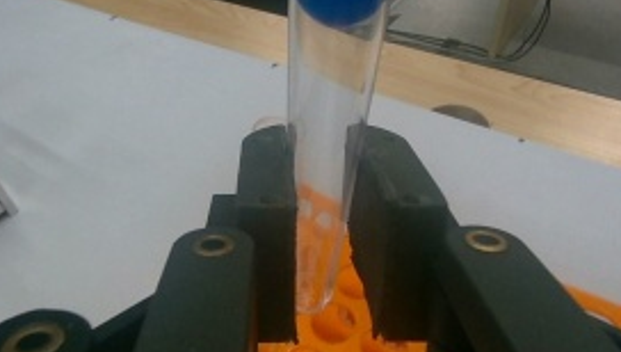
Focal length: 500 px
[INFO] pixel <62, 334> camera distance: 0.058m.
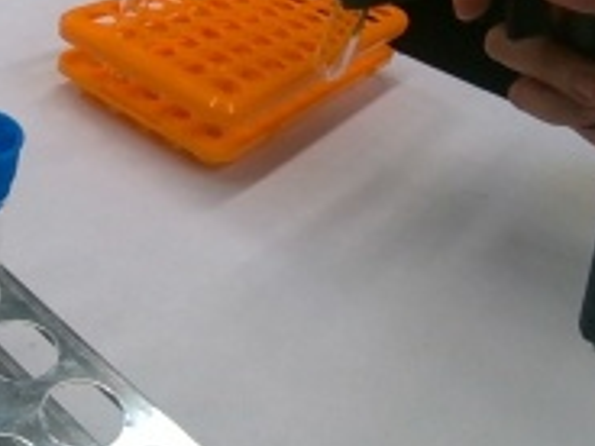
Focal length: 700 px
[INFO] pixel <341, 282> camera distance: 0.340m.
